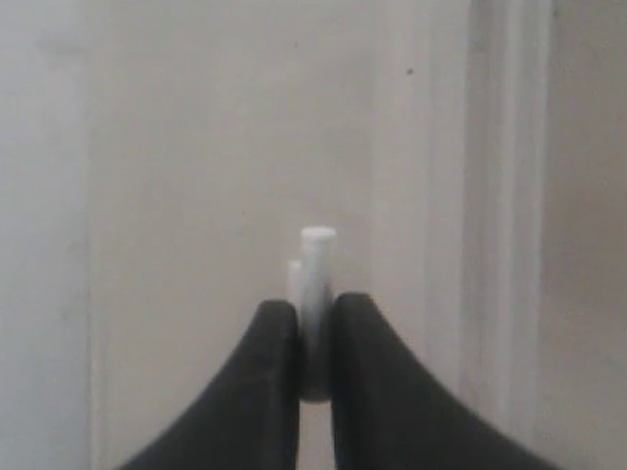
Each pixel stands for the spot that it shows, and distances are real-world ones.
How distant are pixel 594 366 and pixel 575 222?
33mm

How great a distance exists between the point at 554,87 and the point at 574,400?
69 millimetres

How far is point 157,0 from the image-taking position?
13.4 cm

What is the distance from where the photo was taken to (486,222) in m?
0.156

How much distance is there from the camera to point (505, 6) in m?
0.152

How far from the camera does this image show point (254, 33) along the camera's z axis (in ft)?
0.460

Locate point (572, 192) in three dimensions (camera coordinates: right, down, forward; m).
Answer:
(0.057, -0.009, 0.158)

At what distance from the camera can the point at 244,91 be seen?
0.141 m

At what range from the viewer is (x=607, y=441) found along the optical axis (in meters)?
0.165

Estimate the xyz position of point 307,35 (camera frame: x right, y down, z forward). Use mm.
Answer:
(-1, -41, 143)

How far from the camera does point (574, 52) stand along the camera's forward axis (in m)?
0.154

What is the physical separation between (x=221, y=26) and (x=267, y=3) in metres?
0.011

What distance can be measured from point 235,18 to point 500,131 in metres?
0.062

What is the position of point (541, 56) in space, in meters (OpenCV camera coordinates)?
(0.049, -0.038, 0.153)

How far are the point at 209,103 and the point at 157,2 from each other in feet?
0.070

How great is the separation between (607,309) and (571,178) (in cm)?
3.1

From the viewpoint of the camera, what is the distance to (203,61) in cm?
13.8

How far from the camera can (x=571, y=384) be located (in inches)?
6.38
